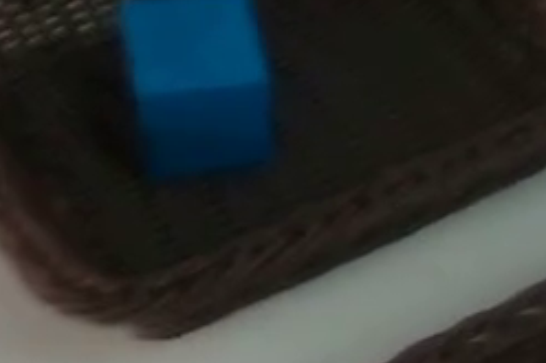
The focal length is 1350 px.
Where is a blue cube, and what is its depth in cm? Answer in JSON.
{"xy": [199, 71], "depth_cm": 49.8}
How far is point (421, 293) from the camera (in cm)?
53.4
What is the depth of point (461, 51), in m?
0.592
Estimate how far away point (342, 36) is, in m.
0.590
